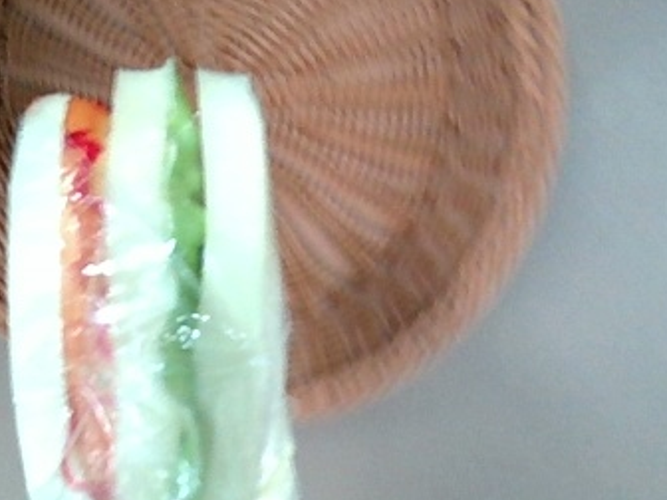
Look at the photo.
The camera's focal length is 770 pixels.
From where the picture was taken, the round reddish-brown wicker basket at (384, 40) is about thirty-four centimetres away.
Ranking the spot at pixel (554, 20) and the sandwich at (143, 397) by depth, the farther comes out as the spot at pixel (554, 20).
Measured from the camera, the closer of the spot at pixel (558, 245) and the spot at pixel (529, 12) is the spot at pixel (529, 12).
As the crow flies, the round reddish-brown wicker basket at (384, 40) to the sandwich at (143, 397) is twenty-five centimetres.
